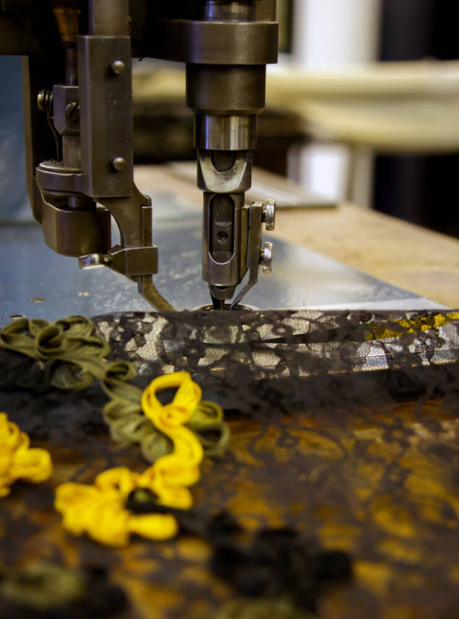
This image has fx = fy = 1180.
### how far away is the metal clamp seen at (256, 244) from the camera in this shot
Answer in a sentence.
It's roughly 43.9cm from the lens.

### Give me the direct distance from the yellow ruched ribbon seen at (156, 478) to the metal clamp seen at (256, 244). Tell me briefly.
Estimated: 12.2cm.

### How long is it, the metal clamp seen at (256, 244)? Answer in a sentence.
It's 4.1cm long.

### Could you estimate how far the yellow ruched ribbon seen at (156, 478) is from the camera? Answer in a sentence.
That's 34.6cm.

